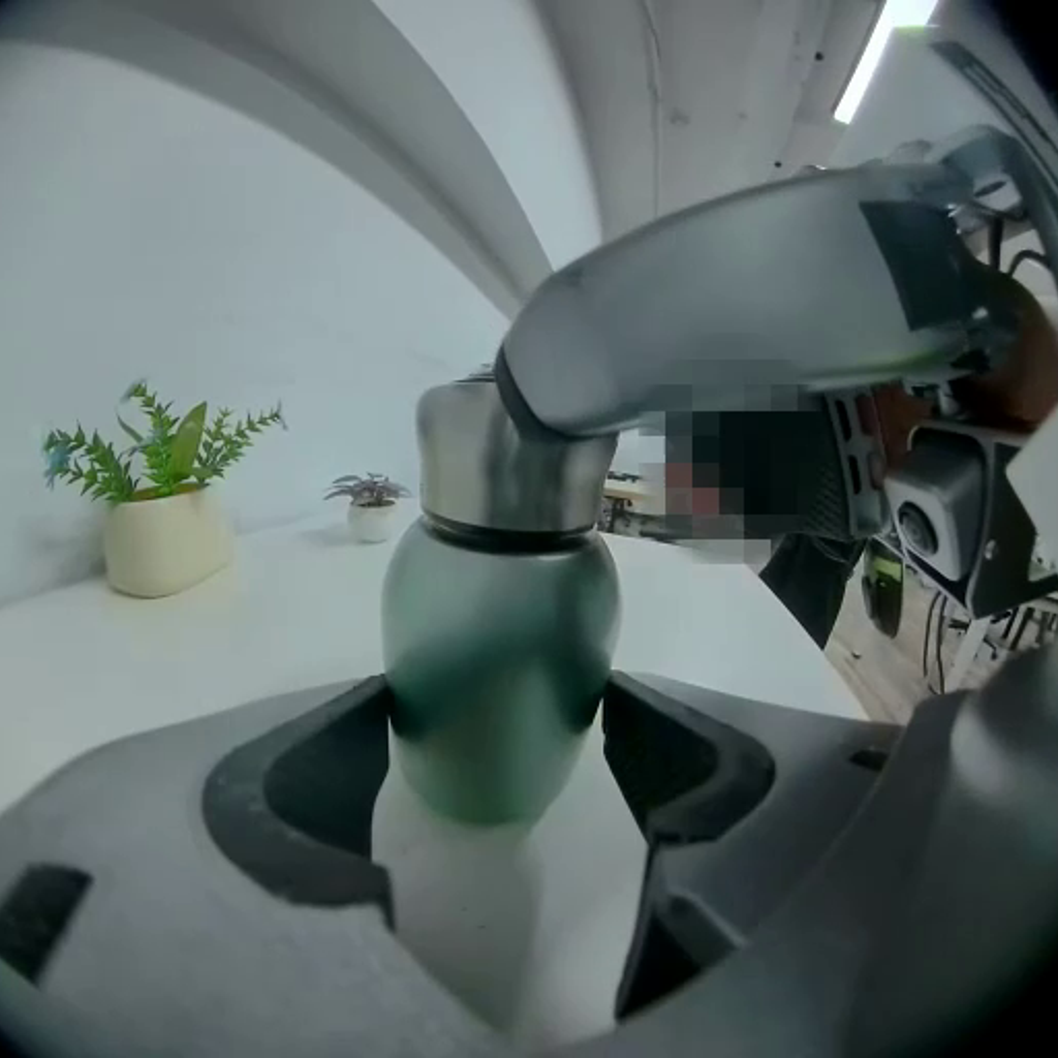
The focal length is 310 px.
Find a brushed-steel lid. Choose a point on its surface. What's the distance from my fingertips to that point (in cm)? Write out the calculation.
Where the fingertips would meet: at (513, 667), depth ≈ 11.0 cm
Brushed-steel lid: at (486, 476), depth ≈ 6.0 cm
Forward = object depth − fingertip depth = 6.0 − 11.0 = -5.0 cm
Right of the fingertips ≈ -0.9 cm
Down from the fingertips ≈ -6.3 cm
Straight-line distance = √(forward² + right² + down²) = √((-5.0)² + (-0.9)² + (-6.3)²) = 8.1 cm
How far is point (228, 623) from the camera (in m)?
0.173
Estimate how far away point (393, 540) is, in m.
0.365
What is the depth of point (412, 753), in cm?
7.8
